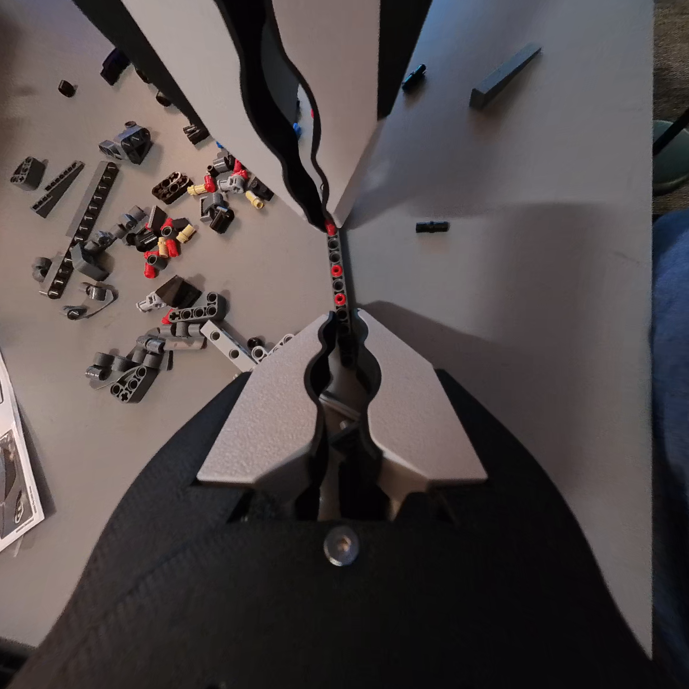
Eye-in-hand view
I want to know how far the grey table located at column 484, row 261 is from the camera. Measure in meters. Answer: 0.146 m.
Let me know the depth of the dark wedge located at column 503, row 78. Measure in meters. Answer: 0.155 m.
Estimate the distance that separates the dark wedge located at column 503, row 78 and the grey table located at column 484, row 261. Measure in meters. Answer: 0.102 m.
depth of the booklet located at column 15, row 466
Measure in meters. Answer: 0.171 m.
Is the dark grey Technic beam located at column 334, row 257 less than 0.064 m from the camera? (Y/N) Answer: N.
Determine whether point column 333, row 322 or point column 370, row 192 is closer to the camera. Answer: Point column 333, row 322.
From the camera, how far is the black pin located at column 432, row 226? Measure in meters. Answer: 0.149 m.
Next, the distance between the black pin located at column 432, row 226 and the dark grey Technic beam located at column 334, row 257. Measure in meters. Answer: 0.053 m.
